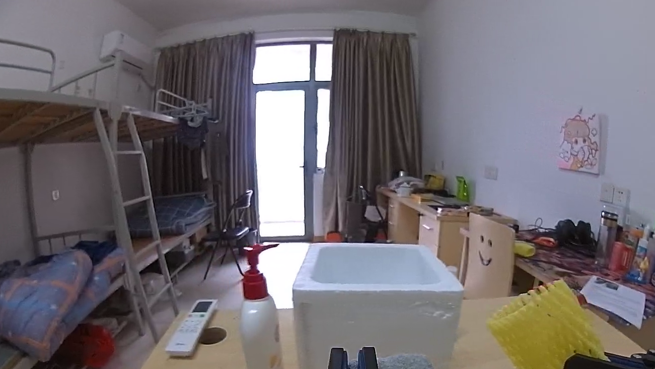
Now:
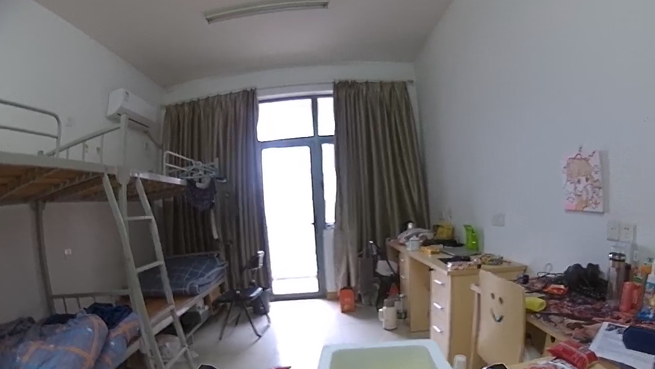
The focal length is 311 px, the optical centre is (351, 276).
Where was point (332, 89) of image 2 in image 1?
[332, 36]
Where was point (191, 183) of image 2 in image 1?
[182, 122]
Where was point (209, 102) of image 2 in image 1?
[205, 45]
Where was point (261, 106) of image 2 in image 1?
[258, 49]
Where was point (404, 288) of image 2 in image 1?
[391, 234]
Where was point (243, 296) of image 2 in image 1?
[230, 235]
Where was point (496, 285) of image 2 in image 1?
[486, 228]
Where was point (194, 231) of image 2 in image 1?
[183, 172]
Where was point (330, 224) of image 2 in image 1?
[321, 168]
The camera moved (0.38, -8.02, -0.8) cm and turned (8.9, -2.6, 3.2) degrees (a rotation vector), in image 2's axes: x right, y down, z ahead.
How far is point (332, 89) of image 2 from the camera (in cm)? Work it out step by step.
Same point in image 1: (332, 36)
Lens distortion: too large to triangulate
Estimated depth ≈ 338.8 cm
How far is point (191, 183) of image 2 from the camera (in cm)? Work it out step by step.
Same point in image 1: (182, 122)
Lens distortion: too large to triangulate
Estimated depth ≈ 251.0 cm
